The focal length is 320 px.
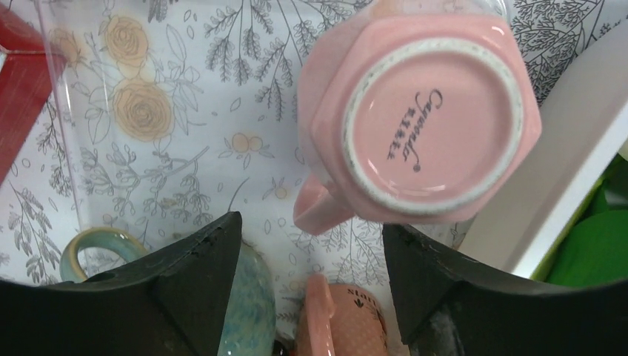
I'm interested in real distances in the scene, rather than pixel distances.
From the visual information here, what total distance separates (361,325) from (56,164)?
0.772 ft

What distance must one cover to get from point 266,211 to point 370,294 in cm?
10.1

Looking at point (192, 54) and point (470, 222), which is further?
point (470, 222)

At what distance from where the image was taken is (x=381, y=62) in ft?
0.250

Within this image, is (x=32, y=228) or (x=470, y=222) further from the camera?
(x=32, y=228)

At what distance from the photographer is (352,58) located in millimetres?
79

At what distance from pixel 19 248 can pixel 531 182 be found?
354 millimetres

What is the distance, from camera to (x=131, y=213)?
230 millimetres

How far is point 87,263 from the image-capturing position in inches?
9.81

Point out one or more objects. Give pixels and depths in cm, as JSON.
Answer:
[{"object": "teal mug", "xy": [248, 297], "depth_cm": 18.6}, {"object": "pink dotted mug", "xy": [349, 320], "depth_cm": 20.4}]

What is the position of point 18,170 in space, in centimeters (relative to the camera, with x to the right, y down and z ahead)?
(-21.0, -0.8, 22.3)

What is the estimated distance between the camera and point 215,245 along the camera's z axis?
0.117 meters

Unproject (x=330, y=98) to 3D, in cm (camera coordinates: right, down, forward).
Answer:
(0.4, -2.1, 8.2)

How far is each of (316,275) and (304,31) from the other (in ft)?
0.504

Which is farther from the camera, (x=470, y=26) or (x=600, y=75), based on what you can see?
(x=600, y=75)

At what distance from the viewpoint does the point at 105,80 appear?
19.6cm

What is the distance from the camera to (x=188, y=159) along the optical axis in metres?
0.212

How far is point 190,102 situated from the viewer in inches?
7.81
